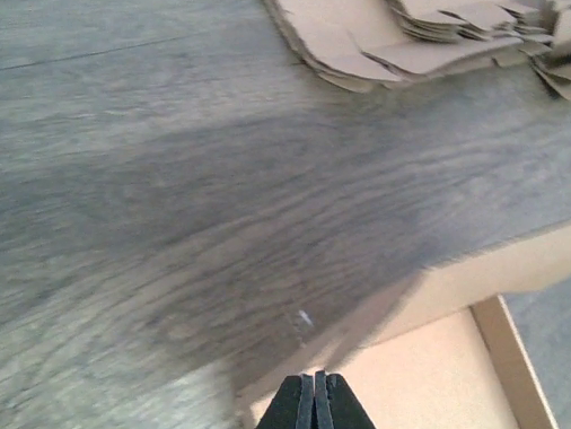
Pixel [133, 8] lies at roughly 325 millimetres from the camera.
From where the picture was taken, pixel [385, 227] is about 336 millimetres away.
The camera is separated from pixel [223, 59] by 338 millimetres.
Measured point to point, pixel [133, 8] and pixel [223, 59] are 70 millimetres apart.
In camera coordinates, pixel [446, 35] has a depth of 408 millimetres.
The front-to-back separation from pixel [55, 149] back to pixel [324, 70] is 86 millimetres.
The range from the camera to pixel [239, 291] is 275 millimetres.
